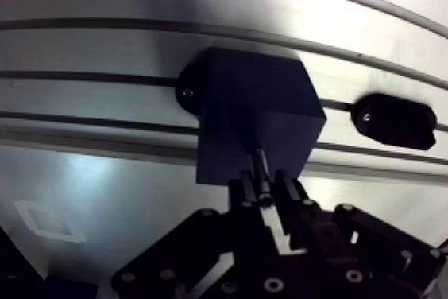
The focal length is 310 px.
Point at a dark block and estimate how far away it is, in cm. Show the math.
Location: (262, 110)
Edges: (201, 117), (323, 114)
Size in pixels = sqrt((323 - 201)**2 + (117 - 114)**2) = 122 px
Physical size ~ 7.6 cm
Distance from the camera = focal length * physical size / size in pixels = 310 * 7.6 / 122 = 19.3 cm
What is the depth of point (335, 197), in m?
0.332
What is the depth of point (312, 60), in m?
0.224
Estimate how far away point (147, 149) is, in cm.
29.1
